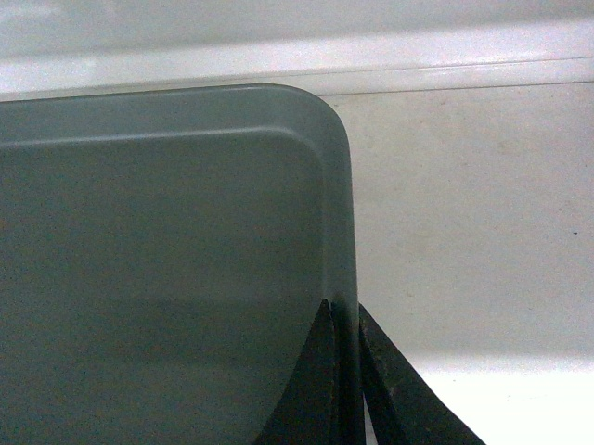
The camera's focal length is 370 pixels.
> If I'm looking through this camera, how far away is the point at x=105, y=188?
14.1 cm
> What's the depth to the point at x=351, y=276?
10.5 cm
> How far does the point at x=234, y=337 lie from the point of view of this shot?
10.5 cm
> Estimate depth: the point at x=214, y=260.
11.9 cm
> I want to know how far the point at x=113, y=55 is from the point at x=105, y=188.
20.0 cm
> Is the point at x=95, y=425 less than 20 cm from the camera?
Yes
